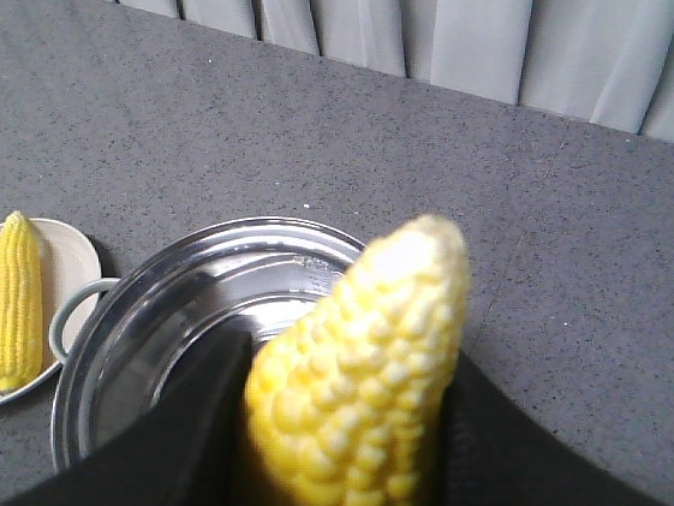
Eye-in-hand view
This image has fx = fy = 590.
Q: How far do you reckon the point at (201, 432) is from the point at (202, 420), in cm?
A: 0.3 cm
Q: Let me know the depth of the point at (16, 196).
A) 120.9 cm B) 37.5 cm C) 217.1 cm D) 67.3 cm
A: D
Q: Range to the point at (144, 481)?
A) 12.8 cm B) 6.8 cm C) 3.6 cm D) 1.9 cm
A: B
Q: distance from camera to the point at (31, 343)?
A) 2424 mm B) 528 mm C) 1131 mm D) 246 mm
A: B
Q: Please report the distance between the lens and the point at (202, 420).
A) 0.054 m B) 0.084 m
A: B
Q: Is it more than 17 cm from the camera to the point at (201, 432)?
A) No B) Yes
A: A
